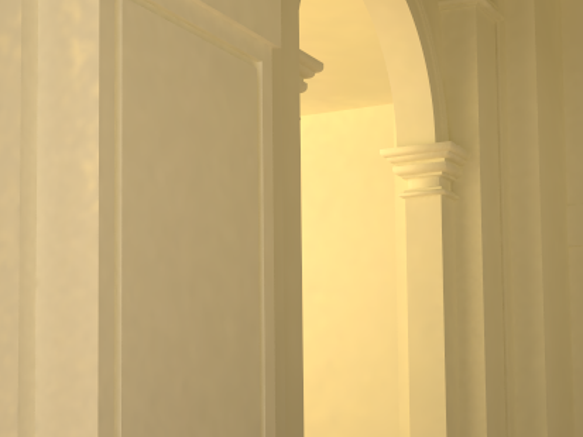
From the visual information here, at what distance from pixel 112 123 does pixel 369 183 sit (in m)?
14.0

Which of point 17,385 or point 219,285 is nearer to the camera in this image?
point 17,385

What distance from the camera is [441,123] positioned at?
11392 mm

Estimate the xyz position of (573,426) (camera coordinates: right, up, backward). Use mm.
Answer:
(2870, -2113, -12291)

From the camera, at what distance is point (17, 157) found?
4972 mm

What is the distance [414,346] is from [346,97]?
26.7ft

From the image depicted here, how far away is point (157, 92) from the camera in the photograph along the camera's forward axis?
5328 mm

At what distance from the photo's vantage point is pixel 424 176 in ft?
36.9

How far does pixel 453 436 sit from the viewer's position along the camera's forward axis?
35.7 ft

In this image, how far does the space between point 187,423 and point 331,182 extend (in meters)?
14.0

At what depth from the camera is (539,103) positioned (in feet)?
39.7

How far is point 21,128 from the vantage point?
16.4ft

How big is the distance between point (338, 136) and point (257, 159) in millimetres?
13281

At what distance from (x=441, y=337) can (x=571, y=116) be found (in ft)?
10.8

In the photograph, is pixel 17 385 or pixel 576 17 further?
pixel 576 17

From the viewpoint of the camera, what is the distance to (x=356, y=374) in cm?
1848

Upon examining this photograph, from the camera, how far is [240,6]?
19.6 ft

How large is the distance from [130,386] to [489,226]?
7006mm

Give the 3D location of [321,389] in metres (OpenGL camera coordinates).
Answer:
(0.45, -2.61, -18.72)

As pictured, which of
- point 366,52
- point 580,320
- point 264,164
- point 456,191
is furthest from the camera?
point 366,52

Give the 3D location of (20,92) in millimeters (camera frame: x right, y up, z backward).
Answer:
(-1058, 489, -5014)

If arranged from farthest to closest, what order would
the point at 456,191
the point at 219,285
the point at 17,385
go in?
the point at 456,191 > the point at 219,285 > the point at 17,385

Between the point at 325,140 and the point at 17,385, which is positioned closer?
the point at 17,385
